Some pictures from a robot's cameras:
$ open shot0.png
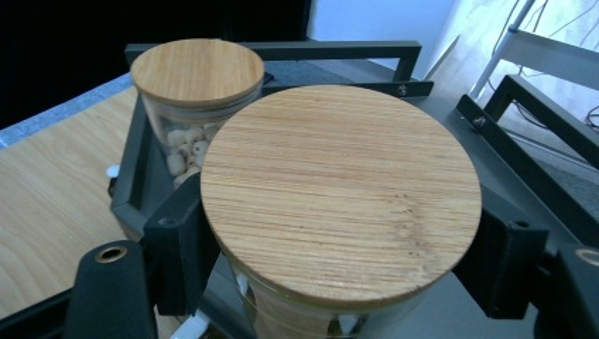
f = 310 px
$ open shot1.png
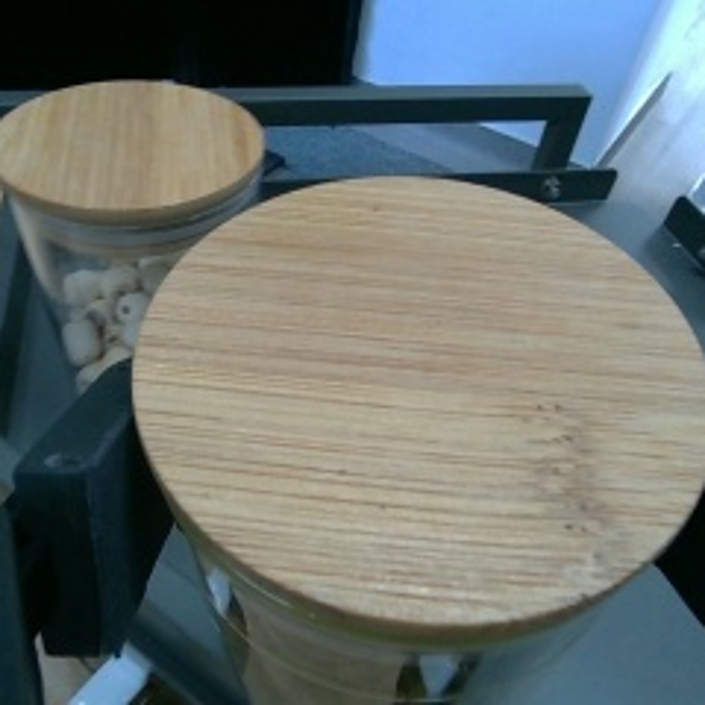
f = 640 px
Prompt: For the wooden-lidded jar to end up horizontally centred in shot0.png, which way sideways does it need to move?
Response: right

